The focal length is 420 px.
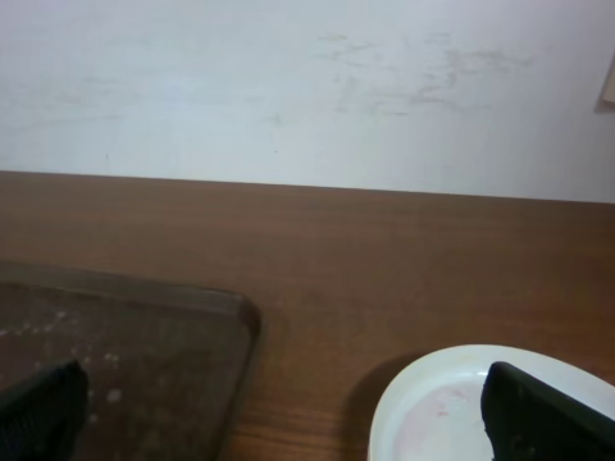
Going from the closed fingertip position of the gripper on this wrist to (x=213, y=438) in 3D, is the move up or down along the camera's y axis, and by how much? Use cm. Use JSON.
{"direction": "down", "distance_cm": 9.9}

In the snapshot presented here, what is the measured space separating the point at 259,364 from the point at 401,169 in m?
0.397

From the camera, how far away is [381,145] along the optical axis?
60.2 cm

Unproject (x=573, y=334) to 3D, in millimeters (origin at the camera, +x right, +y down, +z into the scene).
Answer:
(229, 90, 372)

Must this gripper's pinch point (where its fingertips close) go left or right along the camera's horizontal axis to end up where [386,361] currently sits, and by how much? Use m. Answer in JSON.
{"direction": "right", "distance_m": 0.068}

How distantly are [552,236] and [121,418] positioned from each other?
51.4 cm

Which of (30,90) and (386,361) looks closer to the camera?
(386,361)

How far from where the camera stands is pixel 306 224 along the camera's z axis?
20.71 inches

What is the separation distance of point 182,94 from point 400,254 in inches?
14.59

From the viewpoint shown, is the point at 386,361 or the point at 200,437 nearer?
the point at 200,437

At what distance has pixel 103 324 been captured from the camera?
0.346m

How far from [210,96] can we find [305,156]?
0.160 metres

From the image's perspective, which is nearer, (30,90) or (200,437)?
(200,437)

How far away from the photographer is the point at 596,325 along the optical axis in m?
0.384

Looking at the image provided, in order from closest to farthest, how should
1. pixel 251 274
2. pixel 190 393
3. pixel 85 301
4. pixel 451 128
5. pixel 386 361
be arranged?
pixel 190 393, pixel 386 361, pixel 85 301, pixel 251 274, pixel 451 128

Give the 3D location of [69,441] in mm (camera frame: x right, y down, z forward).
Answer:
(-51, 45, 86)

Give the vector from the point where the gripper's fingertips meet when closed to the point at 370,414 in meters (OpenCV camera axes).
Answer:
(0.049, 0.092, 0.193)

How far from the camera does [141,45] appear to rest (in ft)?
1.792

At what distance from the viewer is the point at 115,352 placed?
319 millimetres

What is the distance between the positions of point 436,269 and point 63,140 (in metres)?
0.568

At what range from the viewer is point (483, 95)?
565mm

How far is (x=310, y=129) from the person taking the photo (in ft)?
1.953

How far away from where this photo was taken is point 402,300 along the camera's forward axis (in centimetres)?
40.1

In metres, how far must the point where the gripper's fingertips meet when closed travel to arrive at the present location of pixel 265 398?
0.218

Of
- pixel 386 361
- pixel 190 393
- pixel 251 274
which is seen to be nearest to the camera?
pixel 190 393

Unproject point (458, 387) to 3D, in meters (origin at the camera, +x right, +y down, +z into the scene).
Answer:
(0.104, 0.109, 0.293)

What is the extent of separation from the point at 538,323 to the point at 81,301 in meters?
0.414
